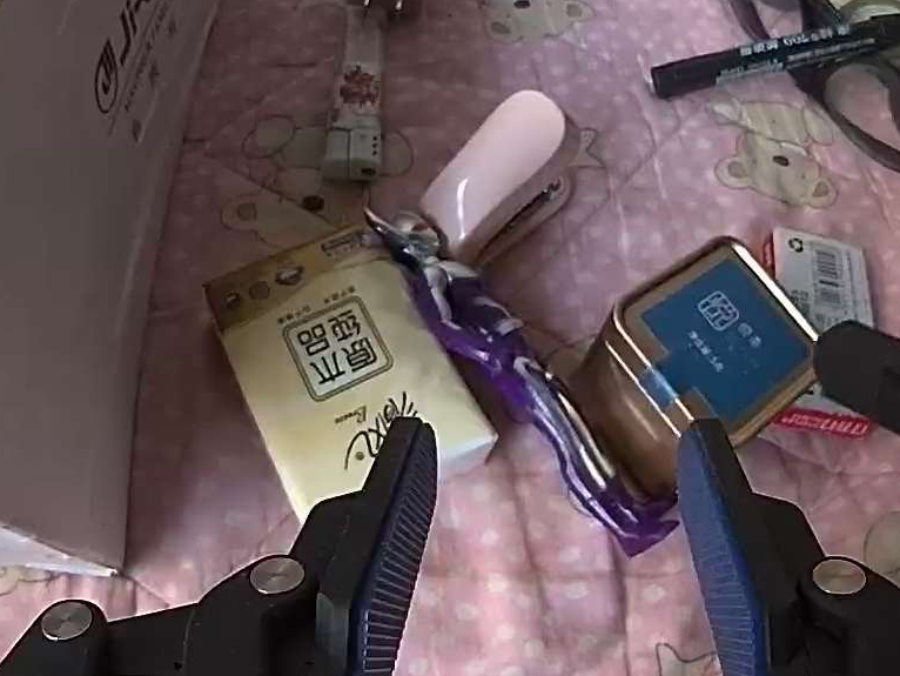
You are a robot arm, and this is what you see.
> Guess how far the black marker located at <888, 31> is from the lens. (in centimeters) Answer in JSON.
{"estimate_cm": 27.4}
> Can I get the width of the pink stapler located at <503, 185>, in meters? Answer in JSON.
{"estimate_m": 0.052}
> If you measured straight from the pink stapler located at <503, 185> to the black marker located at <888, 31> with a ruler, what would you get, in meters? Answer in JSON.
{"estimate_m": 0.185}
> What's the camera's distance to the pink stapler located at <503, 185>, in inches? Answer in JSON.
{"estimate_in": 8.3}
